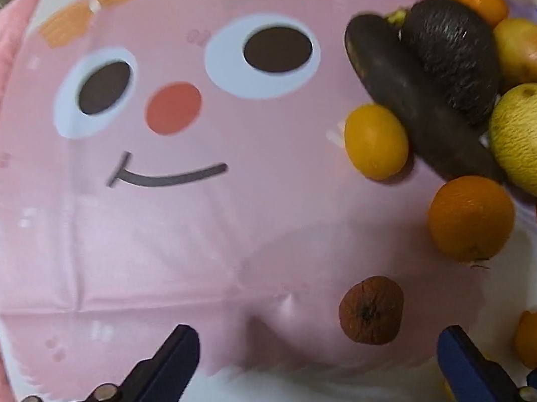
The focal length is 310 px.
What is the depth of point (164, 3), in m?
0.149
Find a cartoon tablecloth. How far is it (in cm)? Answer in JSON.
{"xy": [166, 226], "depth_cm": 14.5}
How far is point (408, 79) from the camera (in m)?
0.128
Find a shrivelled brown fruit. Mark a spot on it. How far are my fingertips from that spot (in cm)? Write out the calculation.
Where the fingertips would meet: pixel (314, 325), depth ≈ 13.1 cm
Shrivelled brown fruit: pixel (371, 311), depth ≈ 13.3 cm
Ahead = object depth − fingertip depth = 13.3 − 13.1 = 0.2 cm
Right of the fingertips ≈ 2.5 cm
Down from the fingertips ≈ -0.5 cm
Total distance = √(ahead² + right² + down²) = √(0.2² + 2.5² + (-0.5)²) = 2.6 cm
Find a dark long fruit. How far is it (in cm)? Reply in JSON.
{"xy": [412, 105], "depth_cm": 12.9}
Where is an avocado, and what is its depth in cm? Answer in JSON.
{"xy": [452, 55], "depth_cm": 12.3}
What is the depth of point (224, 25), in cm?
15.4
